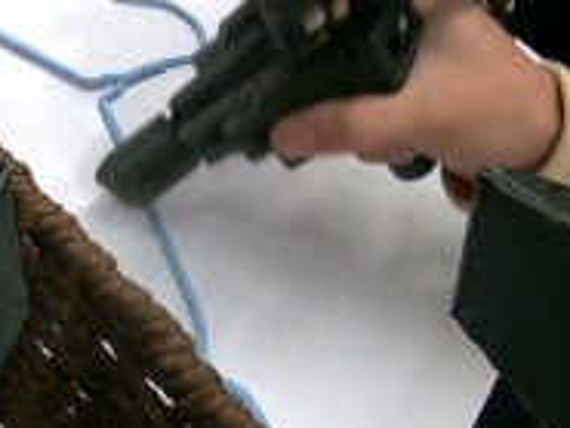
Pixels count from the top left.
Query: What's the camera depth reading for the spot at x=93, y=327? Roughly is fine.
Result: 139 millimetres.
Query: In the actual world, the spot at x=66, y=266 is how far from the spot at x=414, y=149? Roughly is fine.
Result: 165 millimetres.
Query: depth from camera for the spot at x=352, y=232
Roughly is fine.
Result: 364 millimetres.
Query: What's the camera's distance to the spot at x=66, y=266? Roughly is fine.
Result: 135 millimetres.
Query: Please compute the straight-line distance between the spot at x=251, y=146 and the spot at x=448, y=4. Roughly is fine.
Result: 88 millimetres.
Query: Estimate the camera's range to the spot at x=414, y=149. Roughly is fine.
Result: 266 millimetres.
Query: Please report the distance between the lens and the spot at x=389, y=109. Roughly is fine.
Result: 252 millimetres.
